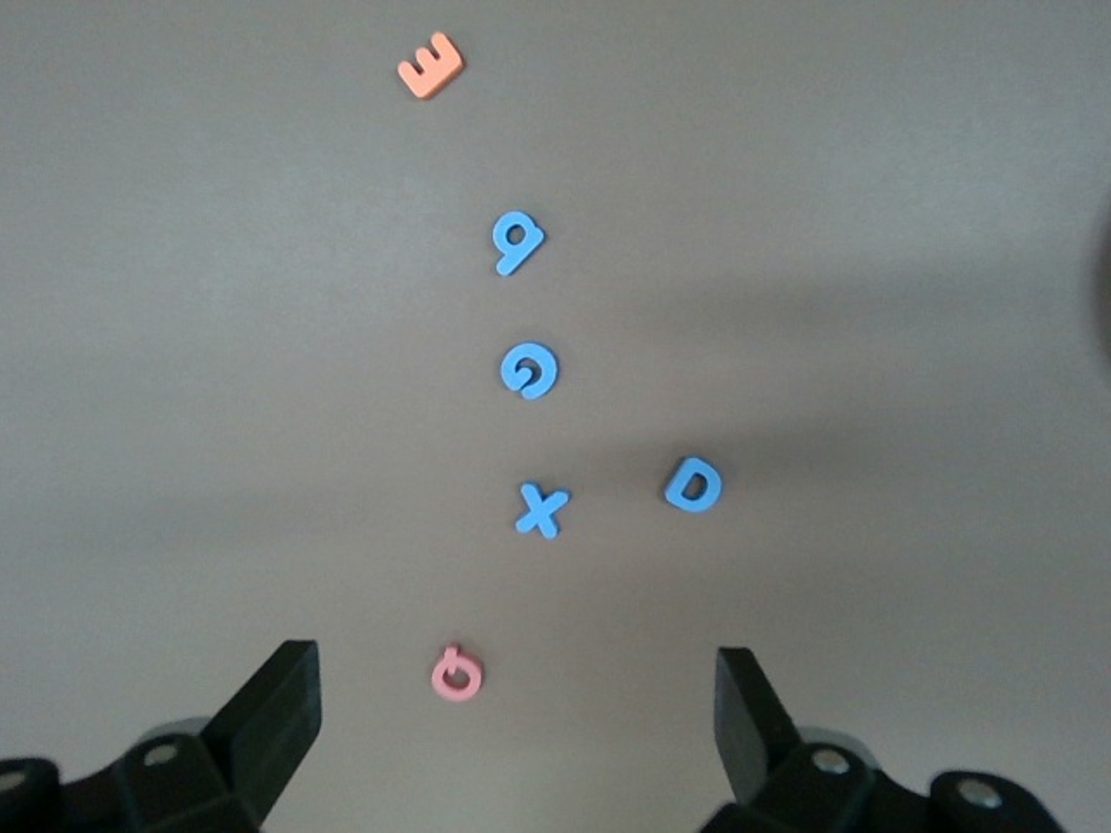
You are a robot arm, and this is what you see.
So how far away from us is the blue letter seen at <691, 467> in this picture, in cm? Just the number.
40.7

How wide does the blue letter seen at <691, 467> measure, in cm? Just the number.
2.9

